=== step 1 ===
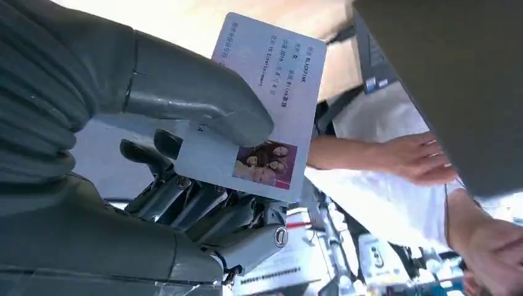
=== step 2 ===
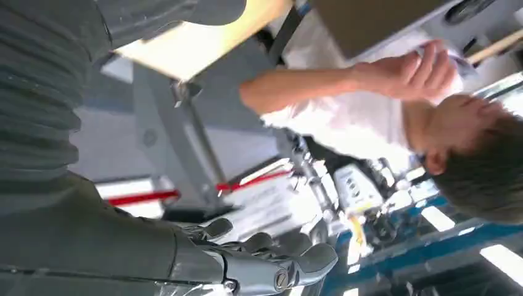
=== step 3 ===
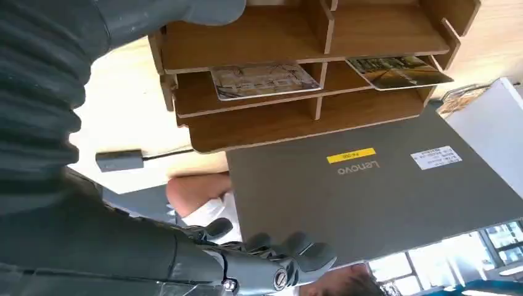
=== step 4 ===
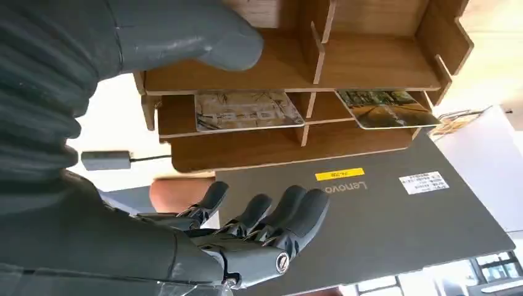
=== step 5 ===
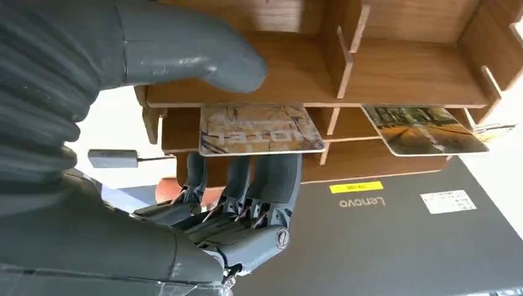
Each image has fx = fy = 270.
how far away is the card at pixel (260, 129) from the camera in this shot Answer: approx. 12.0 cm
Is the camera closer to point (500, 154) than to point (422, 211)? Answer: no
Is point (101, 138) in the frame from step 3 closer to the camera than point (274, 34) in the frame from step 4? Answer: no
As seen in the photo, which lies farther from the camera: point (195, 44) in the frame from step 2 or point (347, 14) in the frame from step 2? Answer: point (195, 44) in the frame from step 2
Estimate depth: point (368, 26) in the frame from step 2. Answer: approx. 19.0 cm
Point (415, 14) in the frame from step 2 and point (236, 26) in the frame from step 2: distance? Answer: approx. 36.0 cm
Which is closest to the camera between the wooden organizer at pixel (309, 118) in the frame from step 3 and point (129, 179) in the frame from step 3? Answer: the wooden organizer at pixel (309, 118) in the frame from step 3
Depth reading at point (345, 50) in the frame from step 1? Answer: approx. 40.2 cm
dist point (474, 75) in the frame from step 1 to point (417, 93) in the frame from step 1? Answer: approx. 4.1 cm
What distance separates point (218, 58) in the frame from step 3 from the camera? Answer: approx. 15.9 cm
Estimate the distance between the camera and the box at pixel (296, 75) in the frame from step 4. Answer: approx. 17.0 cm
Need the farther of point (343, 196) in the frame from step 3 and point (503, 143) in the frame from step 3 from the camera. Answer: point (503, 143) in the frame from step 3
